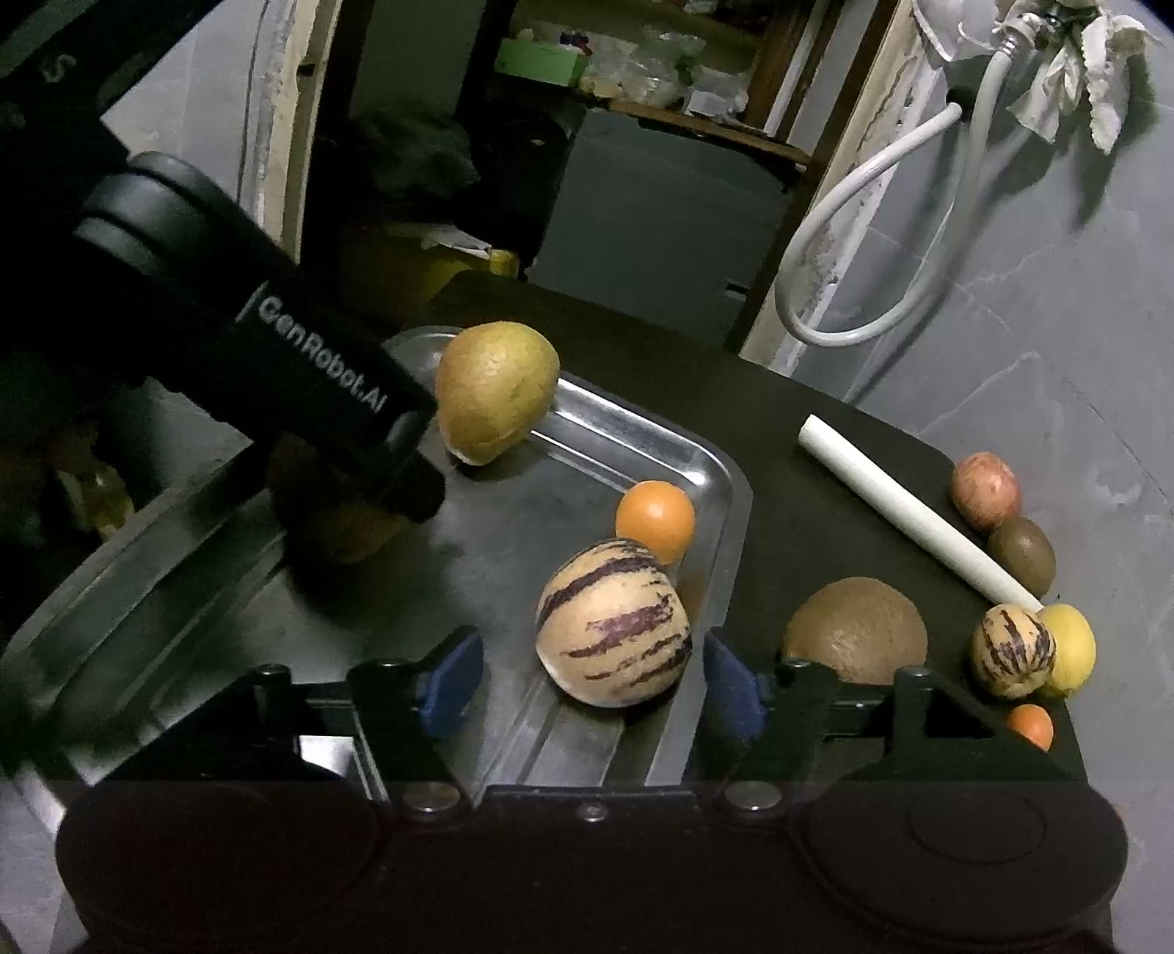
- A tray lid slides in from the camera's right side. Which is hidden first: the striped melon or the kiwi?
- the kiwi
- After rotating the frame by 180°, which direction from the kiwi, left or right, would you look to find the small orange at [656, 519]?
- right
